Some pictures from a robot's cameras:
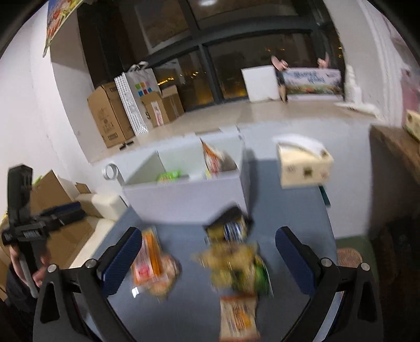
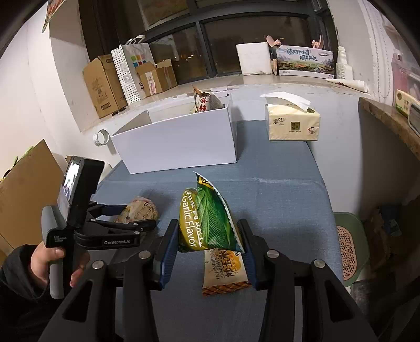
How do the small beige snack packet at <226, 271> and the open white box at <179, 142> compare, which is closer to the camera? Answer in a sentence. Between the small beige snack packet at <226, 271> and the open white box at <179, 142>, the one closer to the camera is the small beige snack packet.
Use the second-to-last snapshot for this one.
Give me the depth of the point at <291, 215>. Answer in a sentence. The range from the camera to the point at <291, 215> is 29.6 centimetres.
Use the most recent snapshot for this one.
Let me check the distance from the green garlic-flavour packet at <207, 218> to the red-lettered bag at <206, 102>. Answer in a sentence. A string stretched from the green garlic-flavour packet at <207, 218> to the red-lettered bag at <206, 102> would measure 22.6 centimetres.
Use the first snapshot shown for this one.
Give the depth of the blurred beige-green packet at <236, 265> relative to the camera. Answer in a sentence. The blurred beige-green packet at <236, 265> has a depth from the camera of 20.2 centimetres.
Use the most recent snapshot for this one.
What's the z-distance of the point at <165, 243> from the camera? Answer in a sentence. The point at <165, 243> is at a depth of 8.4 centimetres.
